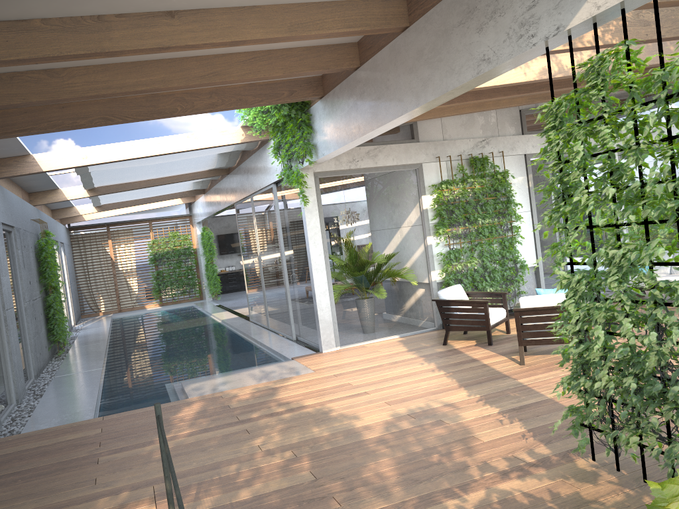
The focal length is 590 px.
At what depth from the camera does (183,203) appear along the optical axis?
19773 millimetres

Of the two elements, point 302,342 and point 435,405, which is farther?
point 302,342

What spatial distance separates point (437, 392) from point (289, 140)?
13.1ft

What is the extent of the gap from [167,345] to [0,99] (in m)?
7.55

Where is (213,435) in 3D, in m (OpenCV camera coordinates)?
(-1.16, 1.67, 5.42)

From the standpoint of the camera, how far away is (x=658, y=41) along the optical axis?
9.77 ft

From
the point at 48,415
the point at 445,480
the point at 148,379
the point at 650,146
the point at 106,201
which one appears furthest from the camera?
the point at 106,201

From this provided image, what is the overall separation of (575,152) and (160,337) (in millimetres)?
11326

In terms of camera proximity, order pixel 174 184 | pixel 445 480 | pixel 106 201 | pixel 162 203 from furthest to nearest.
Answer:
pixel 162 203 → pixel 106 201 → pixel 174 184 → pixel 445 480

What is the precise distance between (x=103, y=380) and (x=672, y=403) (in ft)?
26.9

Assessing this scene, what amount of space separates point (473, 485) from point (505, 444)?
712 millimetres

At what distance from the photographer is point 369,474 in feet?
13.5

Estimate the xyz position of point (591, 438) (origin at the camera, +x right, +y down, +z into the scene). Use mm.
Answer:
(1626, 1189, 3800)

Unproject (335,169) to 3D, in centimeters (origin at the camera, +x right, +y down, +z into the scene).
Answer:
(-5, -126, 875)

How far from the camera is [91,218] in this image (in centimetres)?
1877

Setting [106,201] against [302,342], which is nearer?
[302,342]

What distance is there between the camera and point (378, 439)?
4.78 meters

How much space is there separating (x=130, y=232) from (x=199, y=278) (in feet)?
9.57

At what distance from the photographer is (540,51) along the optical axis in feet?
12.5

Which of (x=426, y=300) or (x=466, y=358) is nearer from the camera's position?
(x=466, y=358)

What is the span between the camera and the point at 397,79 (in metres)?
5.40

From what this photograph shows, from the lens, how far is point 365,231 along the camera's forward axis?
8.96 metres

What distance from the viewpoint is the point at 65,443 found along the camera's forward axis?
19.0 feet
